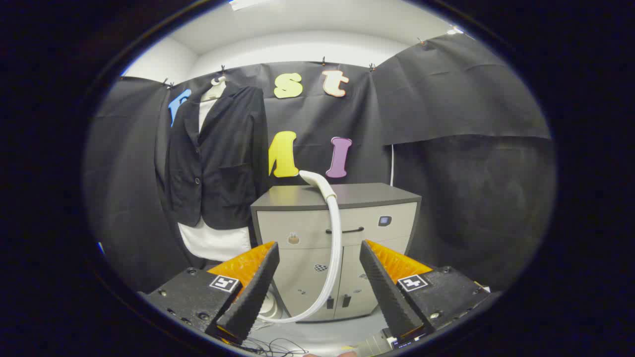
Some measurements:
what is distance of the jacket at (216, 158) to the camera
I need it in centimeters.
43.8 centimeters.

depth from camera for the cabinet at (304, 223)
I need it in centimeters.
41.0 centimeters.

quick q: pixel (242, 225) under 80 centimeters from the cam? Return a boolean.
True

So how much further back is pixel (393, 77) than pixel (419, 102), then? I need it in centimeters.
10.8 centimeters.

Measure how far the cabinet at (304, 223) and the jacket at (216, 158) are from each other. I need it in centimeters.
36.5 centimeters.

